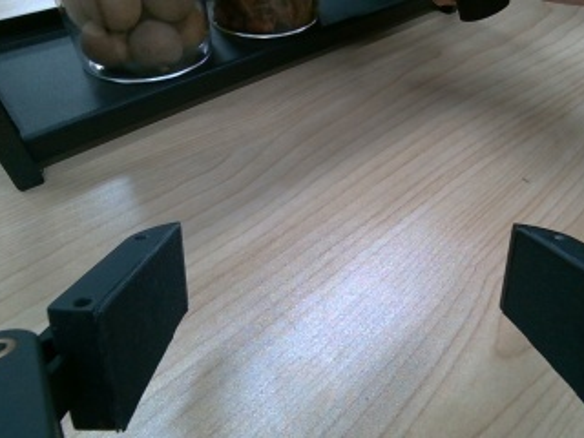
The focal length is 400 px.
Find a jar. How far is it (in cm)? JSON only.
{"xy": [139, 39], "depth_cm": 22.0}
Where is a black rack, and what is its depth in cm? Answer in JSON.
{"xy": [46, 112], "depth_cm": 22.1}
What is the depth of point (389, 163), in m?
0.214
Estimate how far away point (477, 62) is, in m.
0.298
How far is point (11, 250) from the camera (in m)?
0.165
